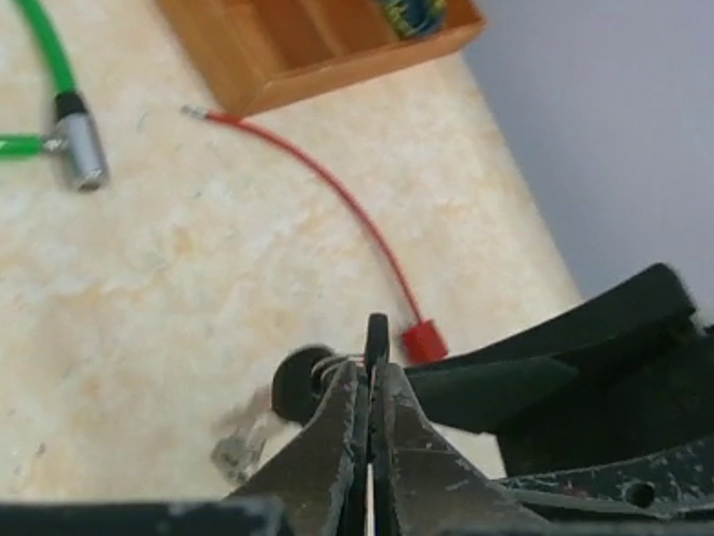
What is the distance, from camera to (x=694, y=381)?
0.786ft

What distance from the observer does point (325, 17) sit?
2.051 feet

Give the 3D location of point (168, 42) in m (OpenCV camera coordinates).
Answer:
(-0.133, -0.158, 0.508)

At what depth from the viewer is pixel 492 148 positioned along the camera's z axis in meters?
0.741

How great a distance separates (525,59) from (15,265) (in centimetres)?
58.8

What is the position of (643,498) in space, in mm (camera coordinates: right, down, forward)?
(91, 73, 221)

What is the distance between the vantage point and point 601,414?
262mm

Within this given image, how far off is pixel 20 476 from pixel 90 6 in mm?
305

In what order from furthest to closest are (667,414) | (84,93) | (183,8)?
(183,8) → (84,93) → (667,414)

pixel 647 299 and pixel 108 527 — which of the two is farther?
pixel 647 299

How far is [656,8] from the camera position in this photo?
68.3 centimetres

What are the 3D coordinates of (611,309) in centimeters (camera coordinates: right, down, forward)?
(9.2, 1.5, 25.7)

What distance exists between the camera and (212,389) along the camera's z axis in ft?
1.389

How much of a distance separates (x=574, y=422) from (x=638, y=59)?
544 millimetres

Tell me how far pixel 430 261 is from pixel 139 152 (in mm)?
258

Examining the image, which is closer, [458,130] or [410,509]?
[410,509]

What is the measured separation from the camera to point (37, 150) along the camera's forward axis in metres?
0.397

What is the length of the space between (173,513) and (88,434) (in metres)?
0.364

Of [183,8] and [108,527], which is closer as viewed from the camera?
[108,527]

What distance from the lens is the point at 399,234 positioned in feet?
1.935

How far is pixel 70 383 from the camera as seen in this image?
37.1 cm

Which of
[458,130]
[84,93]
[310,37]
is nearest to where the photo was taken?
[84,93]

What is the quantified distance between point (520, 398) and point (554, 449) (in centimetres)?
2.5
